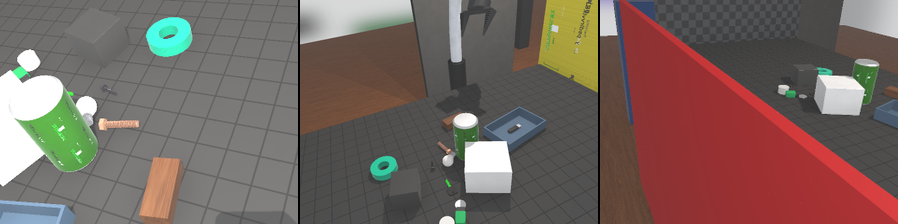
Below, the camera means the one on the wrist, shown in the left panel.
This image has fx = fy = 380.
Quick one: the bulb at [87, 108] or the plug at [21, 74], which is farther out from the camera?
The plug.
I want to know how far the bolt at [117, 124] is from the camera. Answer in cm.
52.4 cm.
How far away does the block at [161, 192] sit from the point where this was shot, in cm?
42.9 cm.
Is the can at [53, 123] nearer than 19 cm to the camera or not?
No.
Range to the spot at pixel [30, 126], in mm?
427 mm.
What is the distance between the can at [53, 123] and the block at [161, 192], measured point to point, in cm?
14.3 cm.
